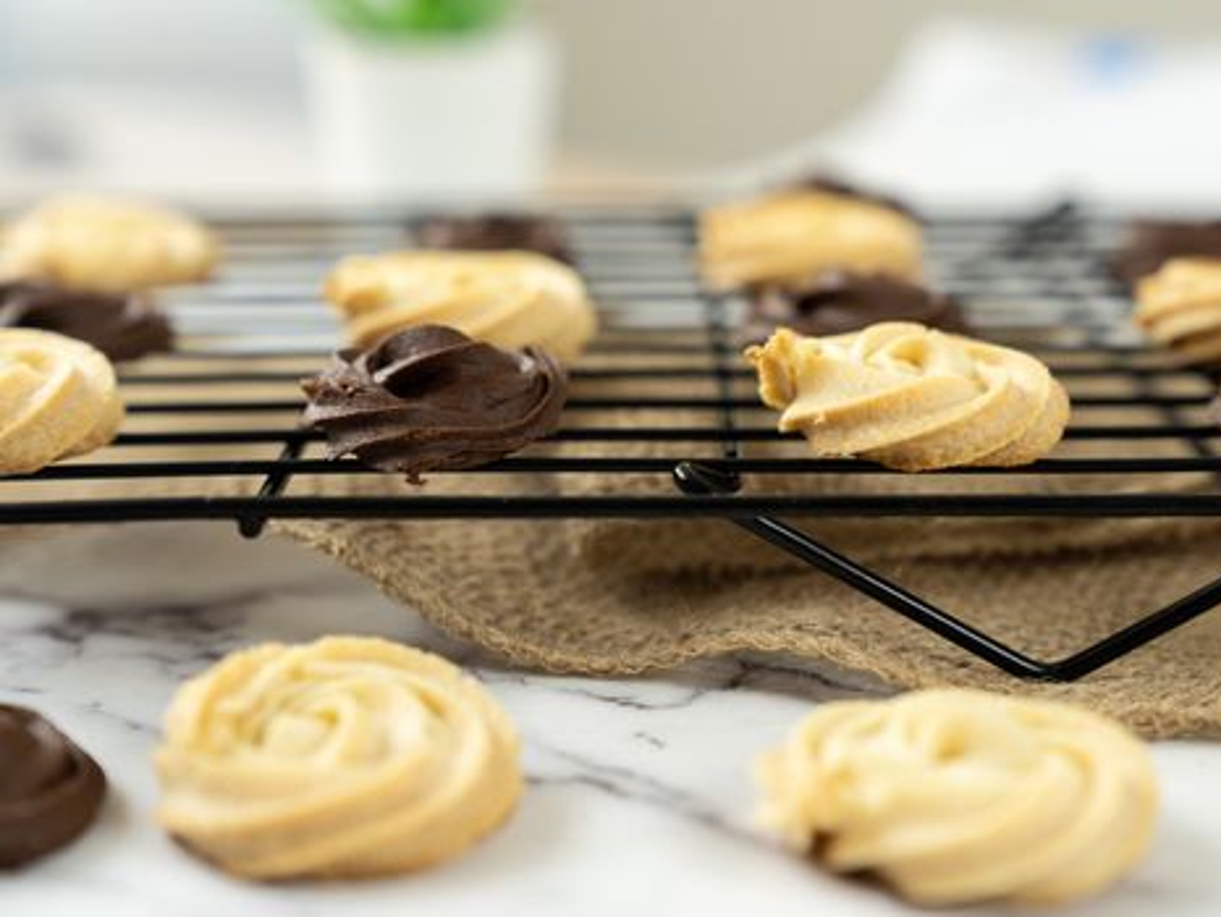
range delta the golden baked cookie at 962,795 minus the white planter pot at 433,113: -48.5 cm
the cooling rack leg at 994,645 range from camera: 47.9 cm
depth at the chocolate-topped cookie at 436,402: 50.1 cm
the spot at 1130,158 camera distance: 90.3 cm
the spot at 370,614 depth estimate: 52.1 cm
